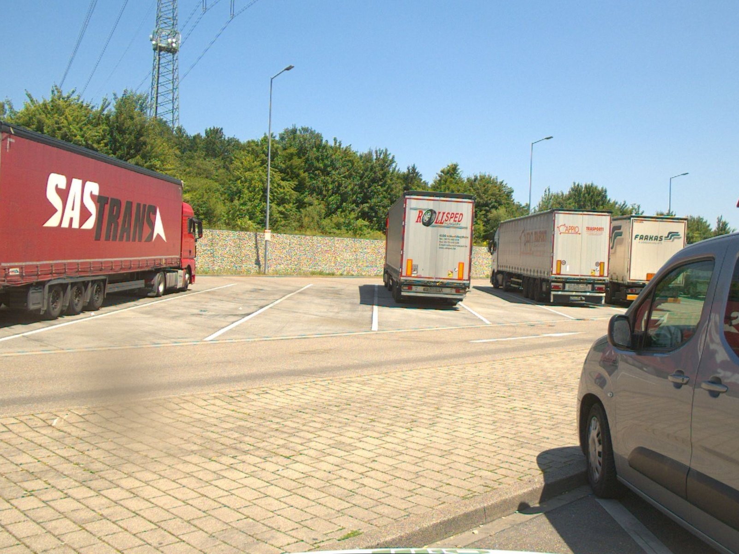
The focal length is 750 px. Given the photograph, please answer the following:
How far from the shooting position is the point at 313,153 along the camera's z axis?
189 ft

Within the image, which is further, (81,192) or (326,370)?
(81,192)

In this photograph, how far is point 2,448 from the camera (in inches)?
222

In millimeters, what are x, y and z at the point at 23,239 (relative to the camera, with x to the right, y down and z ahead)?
(-7355, -768, 16099)

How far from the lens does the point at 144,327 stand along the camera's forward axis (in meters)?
17.3

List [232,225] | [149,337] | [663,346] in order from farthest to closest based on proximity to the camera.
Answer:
1. [232,225]
2. [149,337]
3. [663,346]

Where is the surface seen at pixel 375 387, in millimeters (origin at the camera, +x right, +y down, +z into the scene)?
(71, 1235, 8765)

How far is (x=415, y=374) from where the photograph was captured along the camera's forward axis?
9.83m

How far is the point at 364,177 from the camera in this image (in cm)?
5929

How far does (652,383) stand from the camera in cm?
444

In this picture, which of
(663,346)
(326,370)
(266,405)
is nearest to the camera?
(663,346)

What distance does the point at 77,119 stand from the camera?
1708 inches

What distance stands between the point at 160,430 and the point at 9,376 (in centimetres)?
492

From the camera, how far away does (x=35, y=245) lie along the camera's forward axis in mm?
16553

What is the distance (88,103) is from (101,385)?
3942cm

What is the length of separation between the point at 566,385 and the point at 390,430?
137 inches

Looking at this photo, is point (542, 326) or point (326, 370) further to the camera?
point (542, 326)

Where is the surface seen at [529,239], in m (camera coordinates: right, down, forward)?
(7.90, -1.77, 36.72)

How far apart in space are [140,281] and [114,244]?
2.76m

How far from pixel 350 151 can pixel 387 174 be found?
351 centimetres

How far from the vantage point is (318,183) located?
56189mm

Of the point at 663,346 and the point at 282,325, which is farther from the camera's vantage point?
the point at 282,325

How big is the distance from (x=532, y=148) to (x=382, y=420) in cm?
6475
